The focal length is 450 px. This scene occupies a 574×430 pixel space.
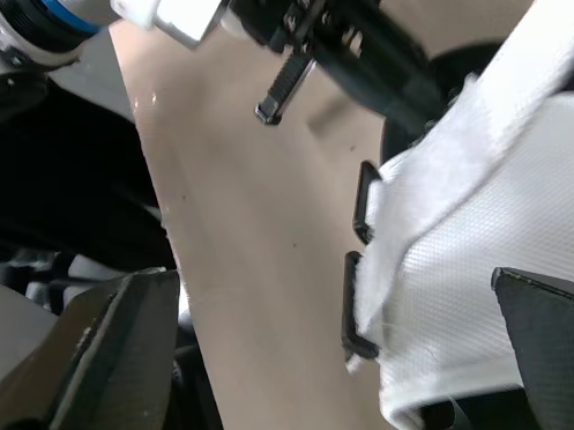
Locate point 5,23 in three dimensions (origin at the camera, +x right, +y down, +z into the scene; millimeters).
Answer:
(-152, -103, 244)

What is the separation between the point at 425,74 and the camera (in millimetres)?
170

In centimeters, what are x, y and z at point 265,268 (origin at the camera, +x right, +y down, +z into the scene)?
(-1.1, 2.7, 22.3)

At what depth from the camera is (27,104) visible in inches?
11.66

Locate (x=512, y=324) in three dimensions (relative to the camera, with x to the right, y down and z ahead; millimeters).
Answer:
(49, 24, 94)

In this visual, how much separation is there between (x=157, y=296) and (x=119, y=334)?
0.054 ft

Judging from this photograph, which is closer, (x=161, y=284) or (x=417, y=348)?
(x=161, y=284)

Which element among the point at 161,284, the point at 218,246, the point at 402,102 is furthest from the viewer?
the point at 218,246

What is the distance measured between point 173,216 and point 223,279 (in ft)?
0.20

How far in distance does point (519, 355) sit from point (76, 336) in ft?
0.28

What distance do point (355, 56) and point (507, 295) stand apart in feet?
0.37

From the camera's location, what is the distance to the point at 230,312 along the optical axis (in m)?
0.23

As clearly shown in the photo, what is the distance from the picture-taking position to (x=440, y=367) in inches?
5.60

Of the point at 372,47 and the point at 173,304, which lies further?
the point at 372,47

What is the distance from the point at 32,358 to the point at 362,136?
177mm

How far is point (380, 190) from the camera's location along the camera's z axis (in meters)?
0.17

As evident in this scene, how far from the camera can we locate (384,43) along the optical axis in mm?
171

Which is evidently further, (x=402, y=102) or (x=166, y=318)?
(x=402, y=102)

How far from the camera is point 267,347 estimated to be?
208 millimetres

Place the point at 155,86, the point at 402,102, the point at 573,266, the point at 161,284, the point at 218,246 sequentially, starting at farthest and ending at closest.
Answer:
the point at 155,86, the point at 218,246, the point at 402,102, the point at 573,266, the point at 161,284

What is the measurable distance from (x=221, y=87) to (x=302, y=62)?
9.4 centimetres

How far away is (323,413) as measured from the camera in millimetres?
182

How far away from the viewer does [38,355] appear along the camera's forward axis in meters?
0.06
